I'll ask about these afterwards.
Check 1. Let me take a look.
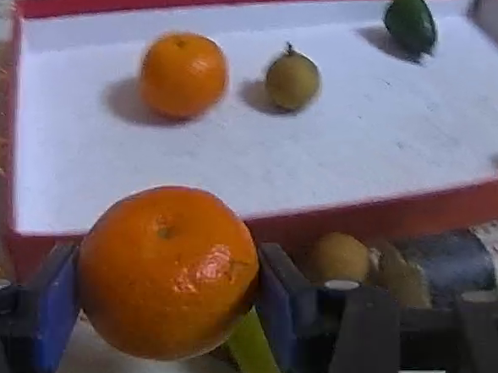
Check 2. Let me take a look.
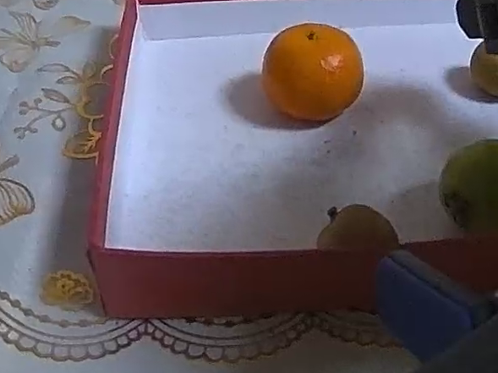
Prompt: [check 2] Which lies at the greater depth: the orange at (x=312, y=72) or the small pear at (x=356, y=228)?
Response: the orange

